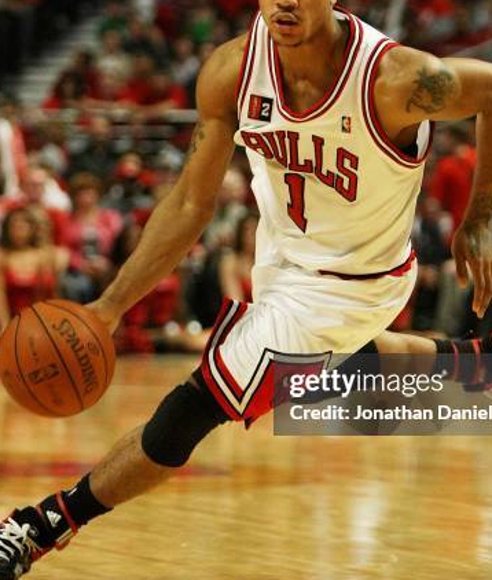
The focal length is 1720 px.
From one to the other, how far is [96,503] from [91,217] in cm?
940

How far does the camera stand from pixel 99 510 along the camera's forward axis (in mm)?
5269

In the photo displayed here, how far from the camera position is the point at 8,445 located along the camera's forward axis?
8662mm

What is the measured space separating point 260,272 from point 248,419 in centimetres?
55

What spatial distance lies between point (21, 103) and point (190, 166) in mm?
12314

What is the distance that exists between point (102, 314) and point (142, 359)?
8538 mm

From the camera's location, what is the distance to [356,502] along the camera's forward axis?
693 cm

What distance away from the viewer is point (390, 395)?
290 inches

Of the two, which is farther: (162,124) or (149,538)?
(162,124)

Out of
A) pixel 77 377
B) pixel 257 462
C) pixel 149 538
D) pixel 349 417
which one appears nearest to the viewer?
pixel 77 377

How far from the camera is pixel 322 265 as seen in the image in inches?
212

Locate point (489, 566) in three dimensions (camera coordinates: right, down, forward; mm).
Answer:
(800, 908, 5654)

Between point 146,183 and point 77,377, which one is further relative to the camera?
point 146,183

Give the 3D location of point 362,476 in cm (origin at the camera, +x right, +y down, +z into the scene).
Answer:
(52, 83, 767)

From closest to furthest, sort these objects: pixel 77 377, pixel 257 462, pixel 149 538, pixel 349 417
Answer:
pixel 77 377, pixel 149 538, pixel 257 462, pixel 349 417

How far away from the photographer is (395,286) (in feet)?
18.1

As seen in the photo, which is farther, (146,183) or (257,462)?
(146,183)

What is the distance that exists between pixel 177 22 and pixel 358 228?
48.6 feet

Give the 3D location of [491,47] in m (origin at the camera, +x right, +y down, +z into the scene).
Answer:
(2.43, -2.40, 16.99)

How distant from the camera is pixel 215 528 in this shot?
6.30m

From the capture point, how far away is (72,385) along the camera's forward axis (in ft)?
16.7

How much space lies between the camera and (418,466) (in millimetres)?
8020

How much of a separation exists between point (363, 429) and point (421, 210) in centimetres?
532
